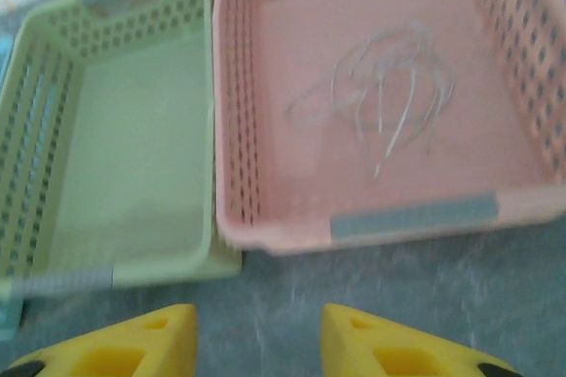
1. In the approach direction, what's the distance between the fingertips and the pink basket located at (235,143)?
178 mm
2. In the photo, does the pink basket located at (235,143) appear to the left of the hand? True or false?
true
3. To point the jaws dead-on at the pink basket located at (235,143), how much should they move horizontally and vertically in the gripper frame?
left: 16 mm; down: 20 mm
